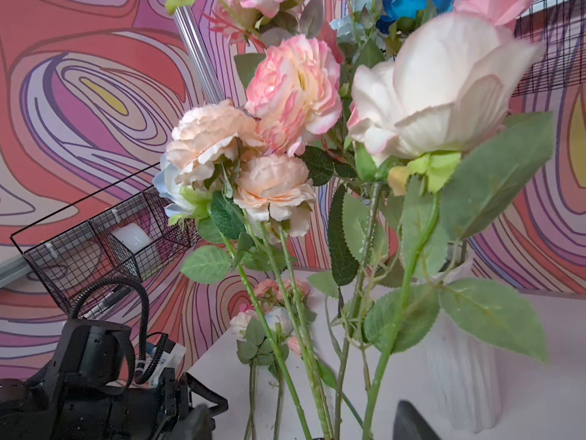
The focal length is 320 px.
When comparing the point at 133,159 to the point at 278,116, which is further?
the point at 133,159

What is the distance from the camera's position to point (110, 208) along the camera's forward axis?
67.2 centimetres

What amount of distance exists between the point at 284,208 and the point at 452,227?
0.127 m

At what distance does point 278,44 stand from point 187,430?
240mm

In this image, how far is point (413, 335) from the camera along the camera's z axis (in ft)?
0.603

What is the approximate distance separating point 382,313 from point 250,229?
12.1 cm

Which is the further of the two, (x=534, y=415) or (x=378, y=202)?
(x=534, y=415)

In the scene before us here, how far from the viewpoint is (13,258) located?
1.902ft

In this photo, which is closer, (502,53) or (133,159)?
(502,53)

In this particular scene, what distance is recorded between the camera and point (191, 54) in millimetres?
859

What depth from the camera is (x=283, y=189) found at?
0.250 meters

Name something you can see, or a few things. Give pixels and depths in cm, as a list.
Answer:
- artificial roses (293,89): 21.7 cm
- tall fluted white vase (465,387): 38.7 cm

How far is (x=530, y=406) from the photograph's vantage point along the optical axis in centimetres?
41.8

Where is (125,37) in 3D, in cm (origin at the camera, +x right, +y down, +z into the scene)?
(-37.4, -38.2, 74.5)

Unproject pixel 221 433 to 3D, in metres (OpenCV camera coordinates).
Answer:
(-0.128, 0.359, 0.561)

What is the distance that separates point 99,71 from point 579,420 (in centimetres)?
98.6

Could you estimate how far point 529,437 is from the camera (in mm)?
386

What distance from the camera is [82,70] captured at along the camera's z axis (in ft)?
2.228
